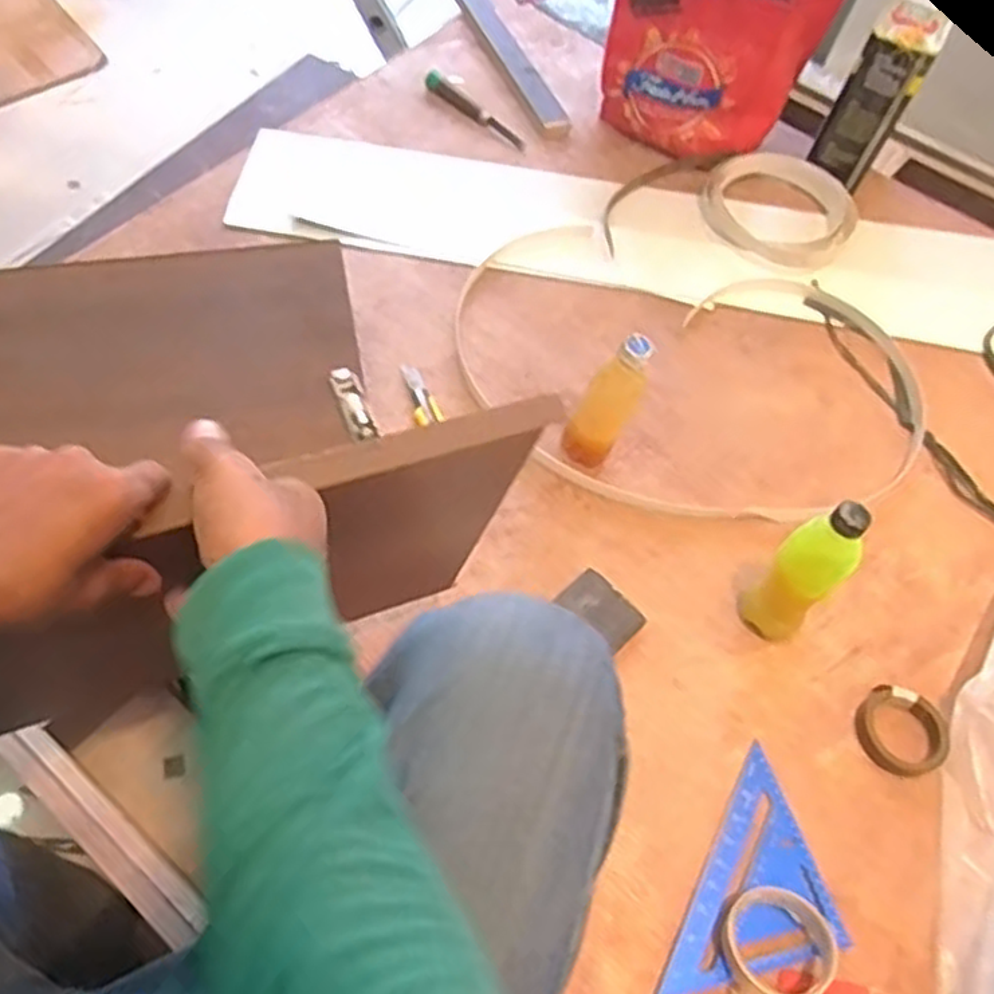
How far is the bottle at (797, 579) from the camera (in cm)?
83.5
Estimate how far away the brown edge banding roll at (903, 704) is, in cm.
84.7
